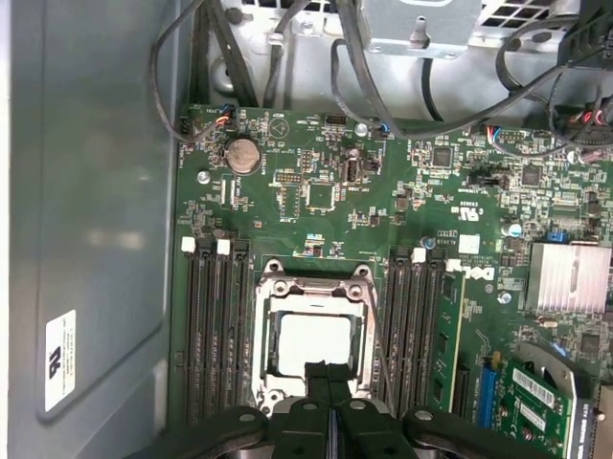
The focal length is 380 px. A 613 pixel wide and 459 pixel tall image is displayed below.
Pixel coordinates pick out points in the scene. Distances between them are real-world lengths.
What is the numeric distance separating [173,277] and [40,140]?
0.140m

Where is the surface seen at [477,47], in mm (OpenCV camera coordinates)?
(114, -125, 249)

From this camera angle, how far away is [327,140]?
0.776 feet

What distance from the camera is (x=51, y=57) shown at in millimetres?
113

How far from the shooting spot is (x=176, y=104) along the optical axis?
9.00 inches

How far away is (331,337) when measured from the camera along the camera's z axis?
237 mm

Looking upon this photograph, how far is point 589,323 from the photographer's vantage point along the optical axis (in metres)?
0.250

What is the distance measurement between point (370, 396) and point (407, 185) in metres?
0.139

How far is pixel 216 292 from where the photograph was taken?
238mm

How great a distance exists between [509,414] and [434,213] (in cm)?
12.7

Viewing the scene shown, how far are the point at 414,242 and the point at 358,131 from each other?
0.258 feet

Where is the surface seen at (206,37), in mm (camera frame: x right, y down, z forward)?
(-65, -128, 244)

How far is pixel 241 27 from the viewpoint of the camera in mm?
246

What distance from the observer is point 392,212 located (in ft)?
0.791

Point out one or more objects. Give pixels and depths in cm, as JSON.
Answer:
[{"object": "green motherboard", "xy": [316, 191], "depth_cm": 23.9}, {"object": "finned silver heatsink", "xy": [570, 277], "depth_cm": 23.5}, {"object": "cpu", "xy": [311, 342], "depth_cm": 23.7}]

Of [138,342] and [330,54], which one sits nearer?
[138,342]

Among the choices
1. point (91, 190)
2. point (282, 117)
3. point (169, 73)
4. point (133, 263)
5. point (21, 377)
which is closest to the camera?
point (21, 377)

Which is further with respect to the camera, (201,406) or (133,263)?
(201,406)
